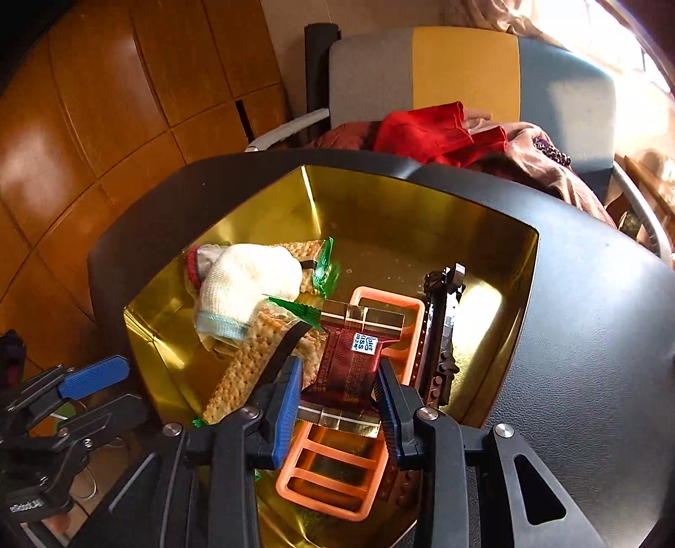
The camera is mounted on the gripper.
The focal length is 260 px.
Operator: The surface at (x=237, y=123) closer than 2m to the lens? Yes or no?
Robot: Yes.
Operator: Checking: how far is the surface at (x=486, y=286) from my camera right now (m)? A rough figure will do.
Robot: Approximately 0.20m.
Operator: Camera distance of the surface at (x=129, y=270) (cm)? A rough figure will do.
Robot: Approximately 36cm.
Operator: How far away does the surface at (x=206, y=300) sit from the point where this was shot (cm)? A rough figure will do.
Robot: Approximately 15cm.
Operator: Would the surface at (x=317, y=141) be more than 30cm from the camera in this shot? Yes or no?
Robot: Yes.
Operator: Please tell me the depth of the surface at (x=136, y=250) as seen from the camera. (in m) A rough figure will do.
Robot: Approximately 0.40m.
